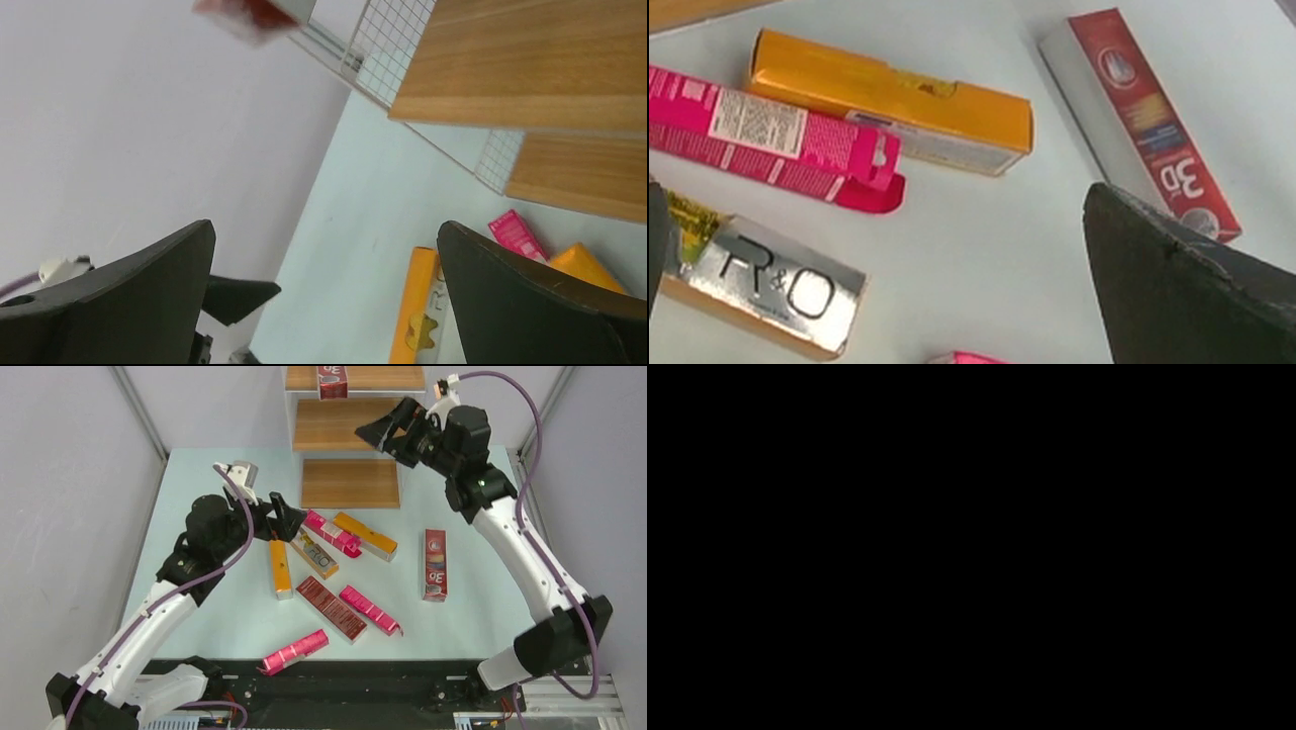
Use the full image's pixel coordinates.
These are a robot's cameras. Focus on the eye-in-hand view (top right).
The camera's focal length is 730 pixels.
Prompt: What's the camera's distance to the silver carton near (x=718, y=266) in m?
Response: The depth at the silver carton near (x=718, y=266) is 0.379 m.

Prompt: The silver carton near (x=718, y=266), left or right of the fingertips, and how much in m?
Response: For the fingers to line up with the silver carton near (x=718, y=266), the hand should shift 0.083 m left.

